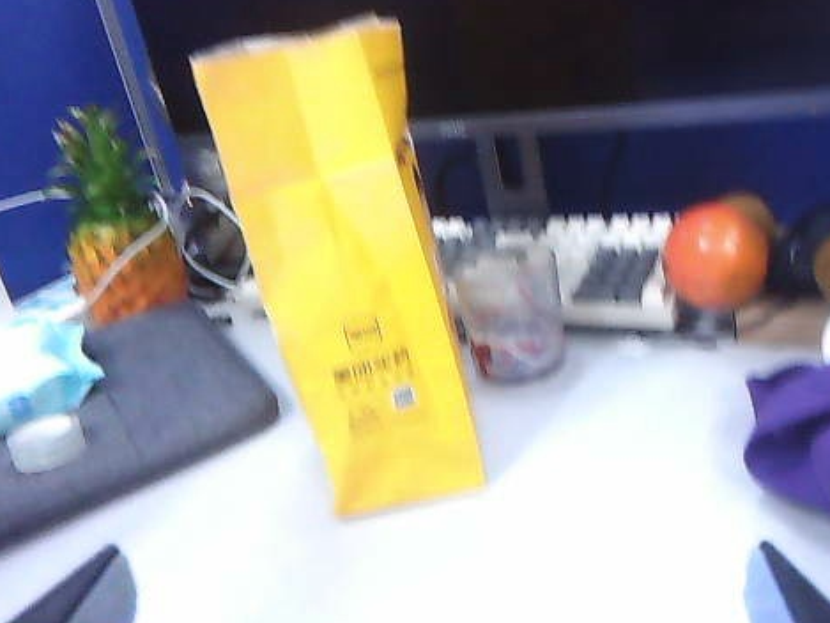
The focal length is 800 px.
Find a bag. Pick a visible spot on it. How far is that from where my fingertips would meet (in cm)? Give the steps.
Where the fingertips would meet: at (439, 556), depth ≈ 9.6 cm
Bag: at (335, 266), depth ≈ 44.0 cm
Forward = object depth - fingertip depth = 44.0 - 9.6 = 34.4 cm
Right of the fingertips ≈ -8.9 cm
Down from the fingertips ≈ -2.5 cm
Distance = √(forward² + right² + down²) = √(34.4² + (-8.9)² + (-2.5)²) = 35.6 cm
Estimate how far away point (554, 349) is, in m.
0.610
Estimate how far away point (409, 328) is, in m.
0.459
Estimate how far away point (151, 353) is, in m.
0.713
